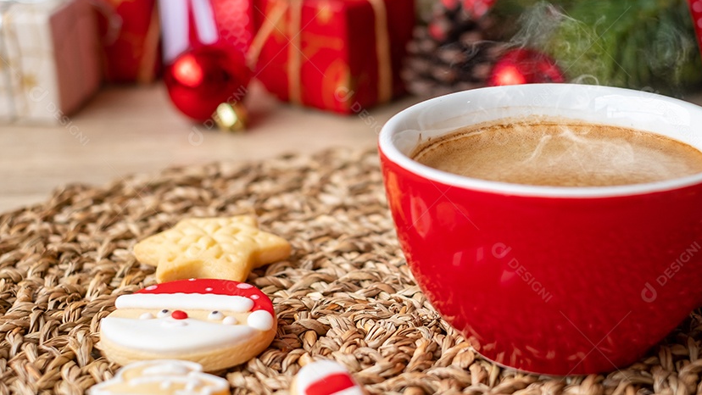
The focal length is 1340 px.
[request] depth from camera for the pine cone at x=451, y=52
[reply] 69.8 centimeters
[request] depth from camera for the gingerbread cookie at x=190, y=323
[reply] 40.9 centimeters
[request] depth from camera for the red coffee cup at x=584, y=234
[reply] 36.3 centimeters
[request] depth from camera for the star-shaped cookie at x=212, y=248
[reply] 46.2 centimeters
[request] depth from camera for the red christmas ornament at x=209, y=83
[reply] 64.1 centimeters
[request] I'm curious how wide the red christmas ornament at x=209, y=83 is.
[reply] 4.1 centimeters
